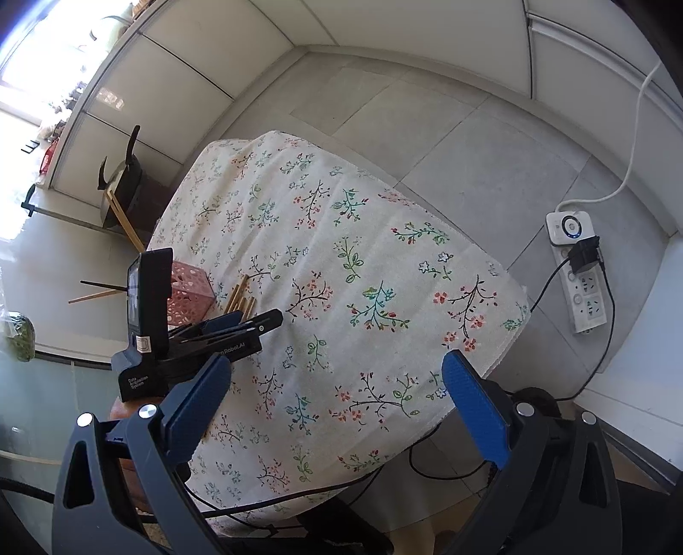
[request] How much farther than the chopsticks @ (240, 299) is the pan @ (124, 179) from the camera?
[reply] 36.6 cm.
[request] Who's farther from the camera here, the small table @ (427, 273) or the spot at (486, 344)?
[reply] The small table @ (427, 273).
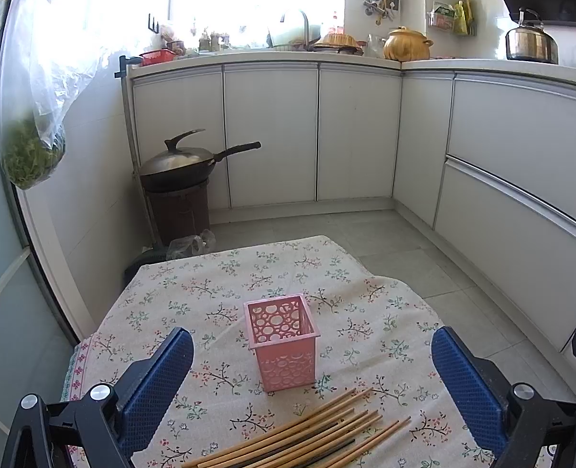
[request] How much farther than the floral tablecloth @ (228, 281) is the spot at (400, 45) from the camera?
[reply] 50.4 cm.
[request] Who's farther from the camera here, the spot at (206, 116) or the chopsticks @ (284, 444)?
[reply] The spot at (206, 116).
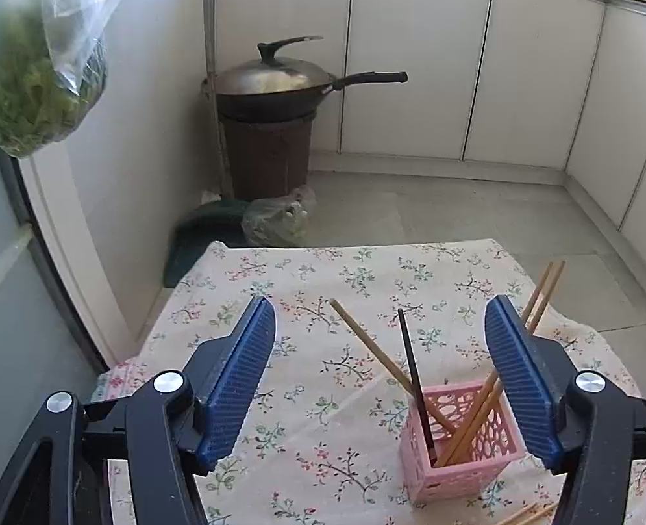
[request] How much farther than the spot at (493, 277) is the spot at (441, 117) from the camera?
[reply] 60.5 cm.
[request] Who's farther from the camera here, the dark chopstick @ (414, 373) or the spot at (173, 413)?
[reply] The dark chopstick @ (414, 373).
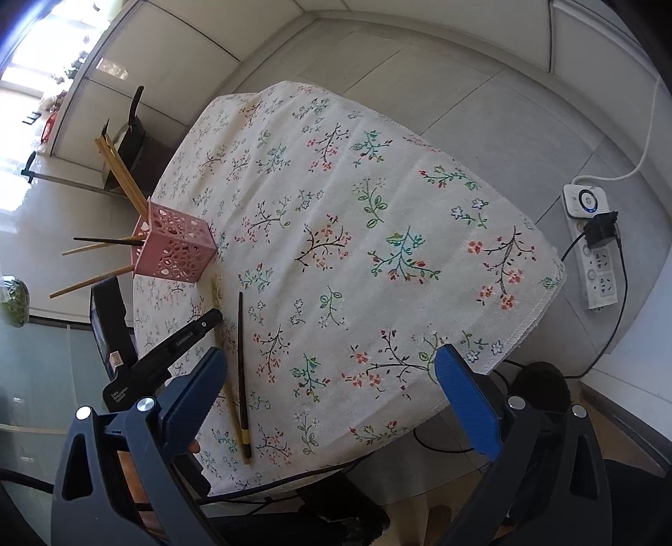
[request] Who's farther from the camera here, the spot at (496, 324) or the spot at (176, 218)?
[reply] The spot at (176, 218).
